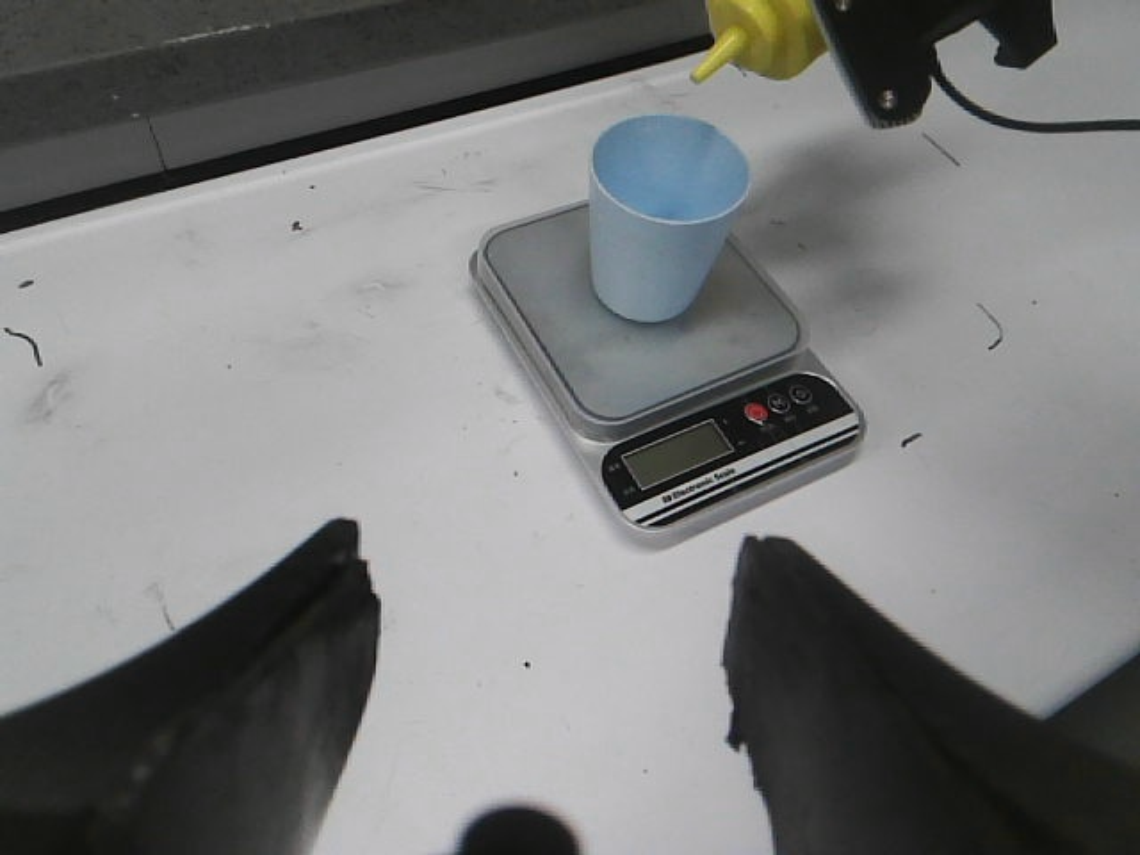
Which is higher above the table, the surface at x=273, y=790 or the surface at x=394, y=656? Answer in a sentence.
It's the surface at x=273, y=790.
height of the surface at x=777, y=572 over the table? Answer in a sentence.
It's 0.285 metres up.
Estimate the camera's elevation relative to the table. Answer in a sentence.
It's 0.379 metres up.
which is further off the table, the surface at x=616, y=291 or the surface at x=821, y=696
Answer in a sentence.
The surface at x=821, y=696 is higher.
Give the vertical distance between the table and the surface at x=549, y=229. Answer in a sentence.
Its height is 0.039 metres.
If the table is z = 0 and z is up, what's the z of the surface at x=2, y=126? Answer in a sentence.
Its height is 0.069 metres.
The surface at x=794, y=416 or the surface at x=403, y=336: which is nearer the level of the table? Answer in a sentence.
The surface at x=403, y=336 is lower.
